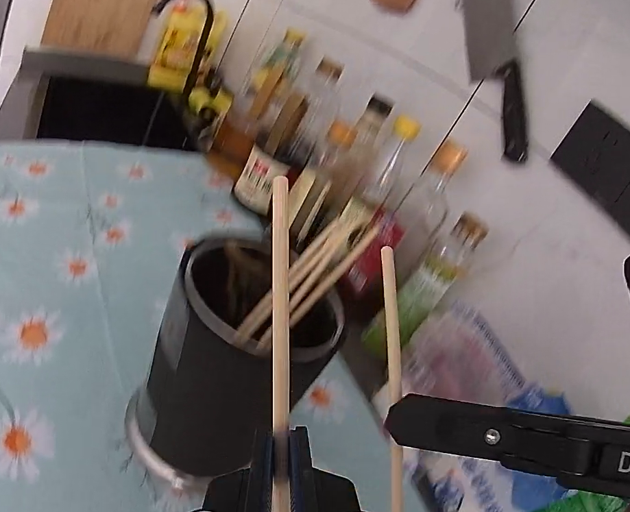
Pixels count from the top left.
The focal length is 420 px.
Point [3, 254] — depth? The depth is 0.361 m.
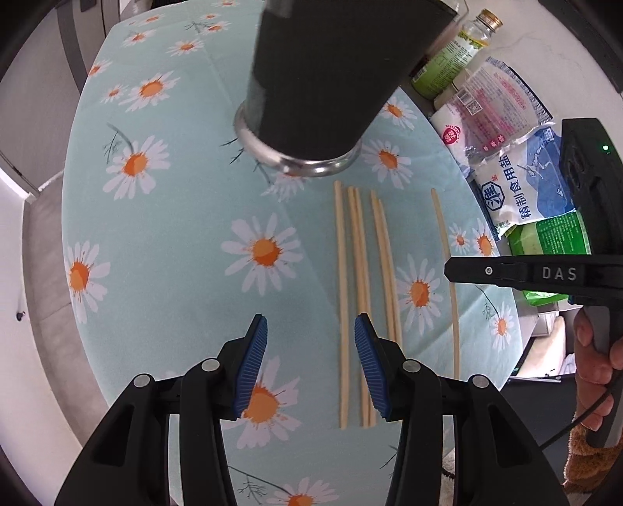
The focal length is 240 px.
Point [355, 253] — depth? The depth is 0.182 m.
